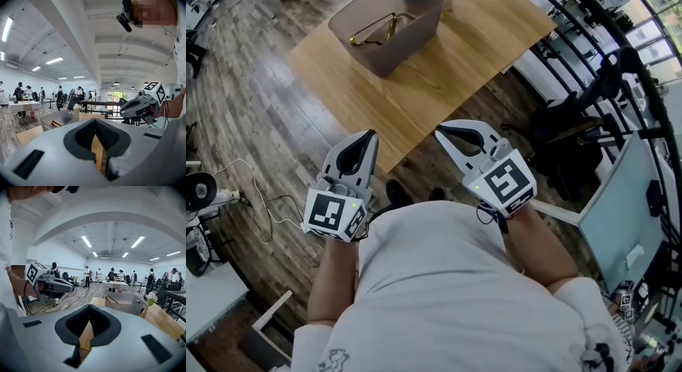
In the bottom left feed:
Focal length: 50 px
Farther one, the container located at (125, 302) or point (138, 275)? Answer in a sentence.
Answer: From the camera's viewpoint, the farther of the container located at (125, 302) and point (138, 275) is point (138, 275).
How far back from the lens is point (96, 266)? Answer in metres. Answer in a sentence.
Answer: The estimated depth of point (96, 266) from the camera is 5.99 m.
the depth at point (81, 272)? Answer in metres. Answer in a sentence.
Answer: In this image, the depth of point (81, 272) is roughly 5.38 m.
Is point (46, 290) farther from the camera than point (101, 254), or is it the other way around? Answer in a sentence.
Answer: Of point (46, 290) and point (101, 254), the more distant from the viewpoint is point (101, 254).
